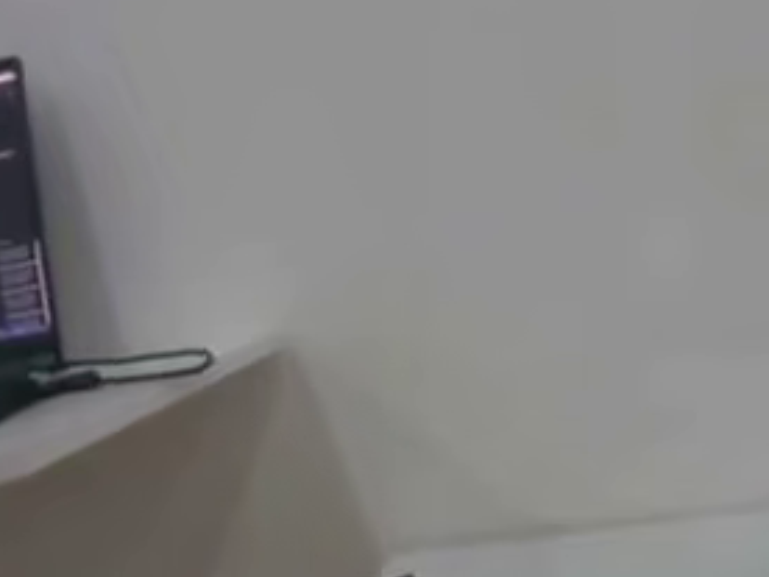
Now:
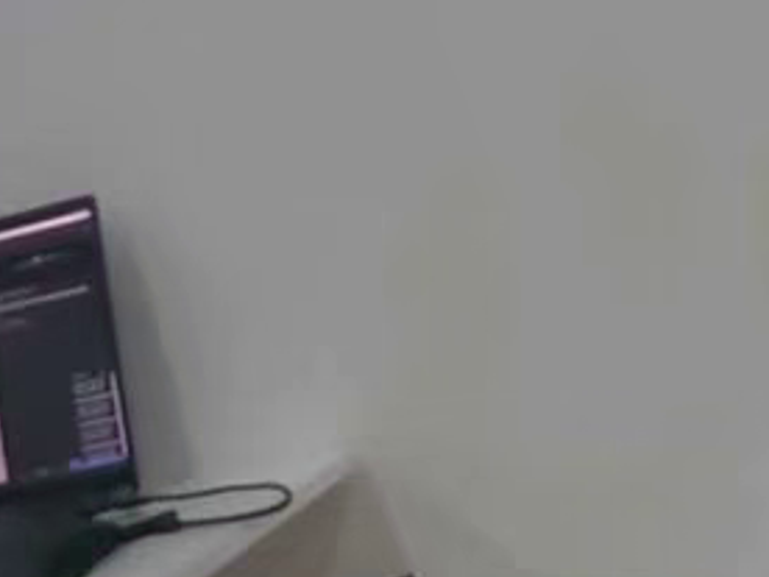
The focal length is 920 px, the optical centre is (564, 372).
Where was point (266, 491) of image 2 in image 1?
[188, 357]
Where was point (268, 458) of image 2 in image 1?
[194, 334]
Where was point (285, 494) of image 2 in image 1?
[208, 358]
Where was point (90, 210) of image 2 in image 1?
[15, 72]
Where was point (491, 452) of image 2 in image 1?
[419, 338]
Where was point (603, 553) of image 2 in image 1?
[524, 440]
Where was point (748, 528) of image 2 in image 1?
[665, 420]
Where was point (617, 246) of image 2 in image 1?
[551, 137]
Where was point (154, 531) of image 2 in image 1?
[74, 388]
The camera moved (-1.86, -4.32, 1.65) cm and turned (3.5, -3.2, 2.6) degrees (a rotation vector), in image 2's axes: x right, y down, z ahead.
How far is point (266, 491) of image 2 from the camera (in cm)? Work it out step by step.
In image 1: (188, 357)
Lens distortion: small
Corrected for the turn = (188, 357) rotated by (-3.5, 3.2, -2.6) degrees = (247, 429)
Parallax in y = 429 − 491 = -62 px
Pixels from centre = 429 − 372 = 57 px
Depth = (focal length × move down − pixels from centre × move ahead) ÷ parallax = (920 × (-4.32) − 57 × 1.65) ÷ (-62) = (-3974.4 − 94.05) ÷ (-62) = -4068.45 ÷ (-62) = 65.6 cm
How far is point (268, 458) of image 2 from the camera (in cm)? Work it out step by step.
In image 1: (194, 334)
Lens distortion: small
Corrected for the turn = (194, 334) rotated by (-3.5, 3.2, -2.6) degrees = (252, 406)
Parallax in y = 406 − 458 = -52 px
Pixels from centre = 406 − 372 = 34 px
Depth = (focal length × move down − pixels from centre × move ahead) ÷ parallax = (920 × (-4.32) − 34 × 1.65) ÷ (-52) = (-3974.4 − 56.1) ÷ (-52) = -4030.5 ÷ (-52) = 77.5 cm
